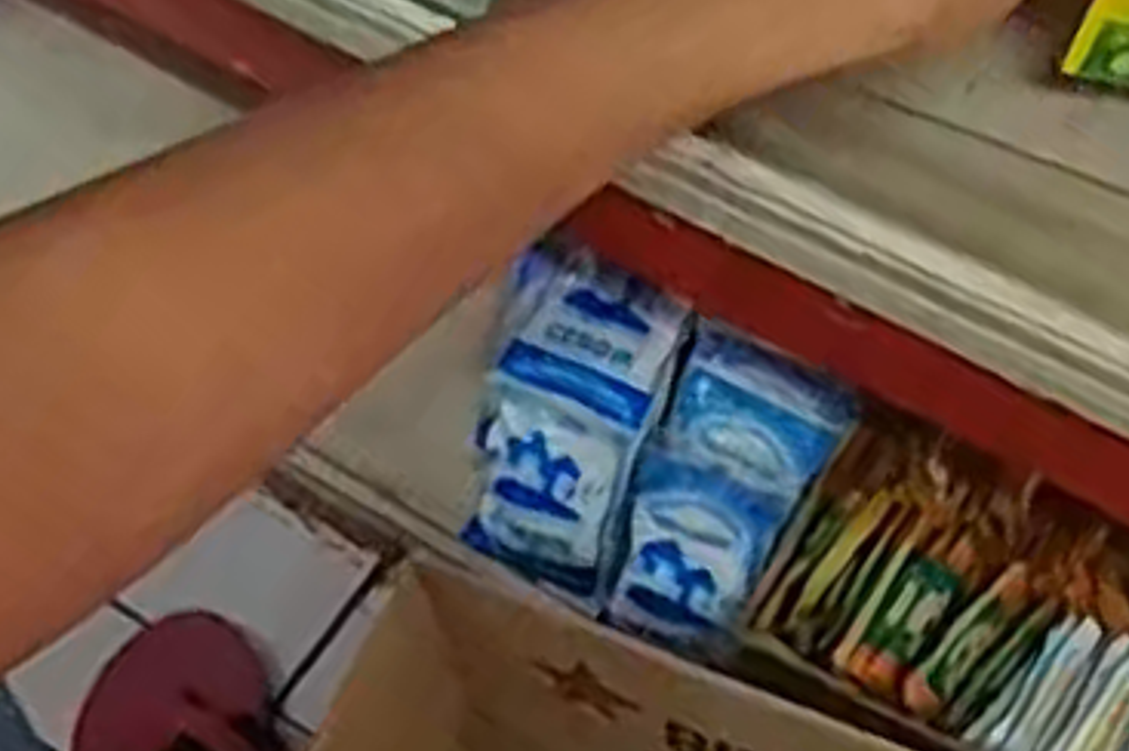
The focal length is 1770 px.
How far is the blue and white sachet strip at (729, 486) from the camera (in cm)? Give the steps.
Opposite edges: (784, 359), (655, 638)
Physical span ≈ 14.5 cm
Span in pixels = √((784 - 655)² + (638 - 359)²) = 307 px
Distance from the camera = focal length · physical span / span in pixels = 1770 · 14.5 / 307 = 83.6 cm
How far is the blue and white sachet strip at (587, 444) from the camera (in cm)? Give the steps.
Opposite edges: (615, 269), (511, 572)
Physical span ≈ 15.7 cm
Span in pixels = √((615 - 511)² + (572 - 269)²) = 320 px
Distance from the camera = focal length · physical span / span in pixels = 1770 · 15.7 / 320 = 86.8 cm
